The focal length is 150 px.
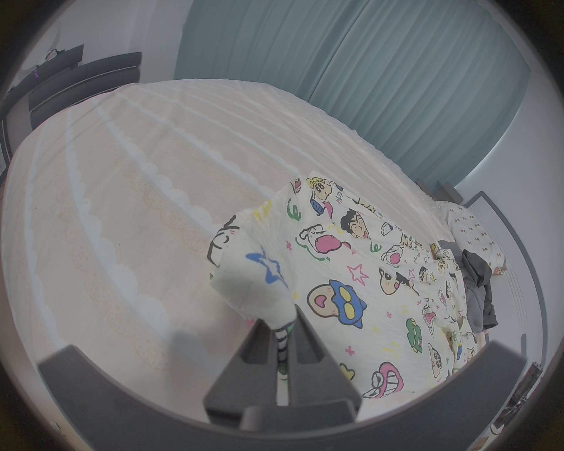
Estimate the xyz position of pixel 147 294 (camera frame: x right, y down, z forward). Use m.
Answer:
(-0.085, 0.044, 0.073)

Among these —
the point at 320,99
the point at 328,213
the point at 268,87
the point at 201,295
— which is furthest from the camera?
the point at 320,99

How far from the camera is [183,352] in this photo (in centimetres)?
6.3

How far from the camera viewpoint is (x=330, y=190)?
0.228 metres

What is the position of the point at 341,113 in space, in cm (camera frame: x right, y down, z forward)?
(51.7, -95.7, 106.2)

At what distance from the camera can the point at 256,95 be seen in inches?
19.16

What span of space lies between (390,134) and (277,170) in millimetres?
1451

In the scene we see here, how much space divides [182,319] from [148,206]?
0.097 metres

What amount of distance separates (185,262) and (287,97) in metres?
0.985

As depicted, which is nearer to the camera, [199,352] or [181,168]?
[199,352]

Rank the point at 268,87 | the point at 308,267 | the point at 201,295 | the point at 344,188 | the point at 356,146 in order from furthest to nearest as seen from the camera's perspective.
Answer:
the point at 268,87 > the point at 356,146 > the point at 344,188 > the point at 308,267 > the point at 201,295

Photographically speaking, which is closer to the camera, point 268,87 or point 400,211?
point 400,211

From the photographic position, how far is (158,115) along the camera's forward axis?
18.7cm

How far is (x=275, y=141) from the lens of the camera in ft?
0.862

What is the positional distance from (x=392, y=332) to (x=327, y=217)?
0.141 meters

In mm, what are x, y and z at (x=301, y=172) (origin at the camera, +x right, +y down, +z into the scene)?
(33, -84, 230)

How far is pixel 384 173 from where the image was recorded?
0.488 m

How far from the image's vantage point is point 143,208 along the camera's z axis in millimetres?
102

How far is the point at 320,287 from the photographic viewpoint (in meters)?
0.116

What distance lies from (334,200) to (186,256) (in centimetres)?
20.0

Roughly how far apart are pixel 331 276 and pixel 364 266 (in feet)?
0.180

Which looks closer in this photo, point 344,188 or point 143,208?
point 143,208

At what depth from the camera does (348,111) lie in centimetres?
103.1
